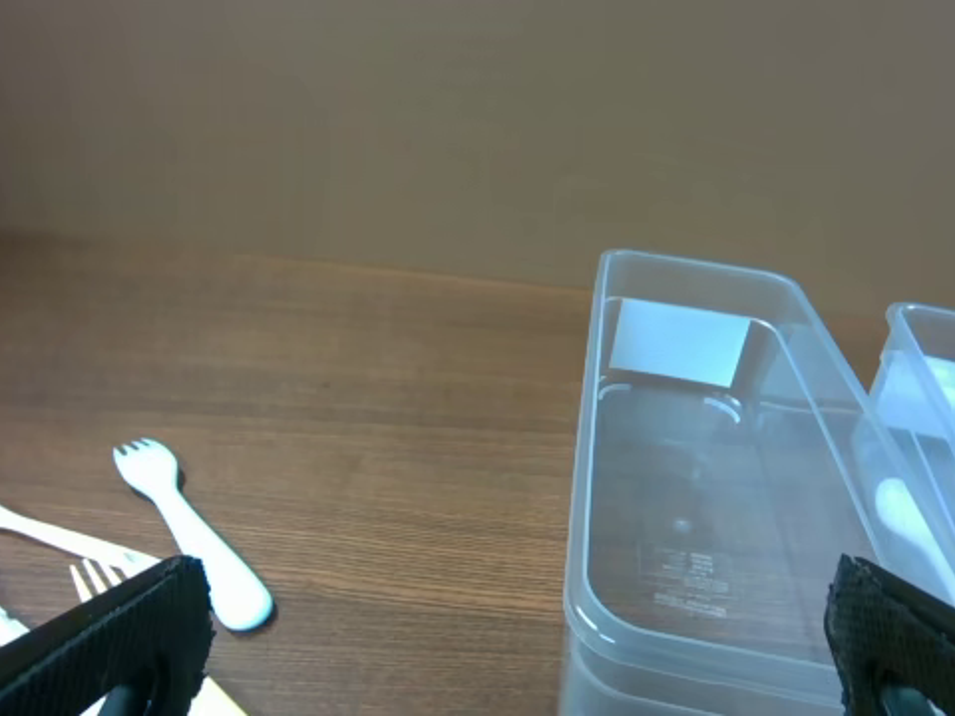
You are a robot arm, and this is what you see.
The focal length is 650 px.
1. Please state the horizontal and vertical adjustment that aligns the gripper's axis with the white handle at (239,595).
Translate 12 cm to the left and 14 cm down.
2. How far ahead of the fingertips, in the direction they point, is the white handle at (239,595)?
I'd say 14 cm.
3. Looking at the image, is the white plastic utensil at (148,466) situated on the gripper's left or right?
Left, I think.
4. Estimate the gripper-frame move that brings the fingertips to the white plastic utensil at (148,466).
In the end effector's own frame, reaching the white plastic utensil at (148,466) takes a move of 20 cm to the left, 13 cm down and 21 cm forward.
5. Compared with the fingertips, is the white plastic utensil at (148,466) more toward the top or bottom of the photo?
The white plastic utensil at (148,466) is closer to the top edge than the fingertips.
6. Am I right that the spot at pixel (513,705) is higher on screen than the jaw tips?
No.
